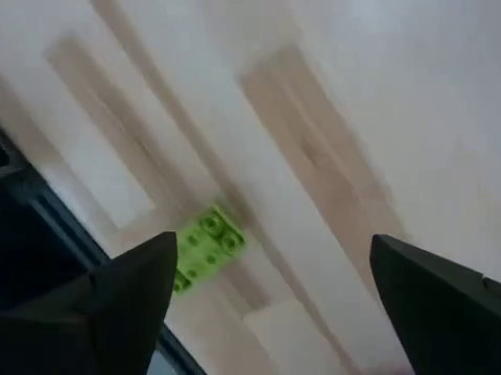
Q1. how far is the green brick away from the gripper tips
A1. approx. 106 millimetres

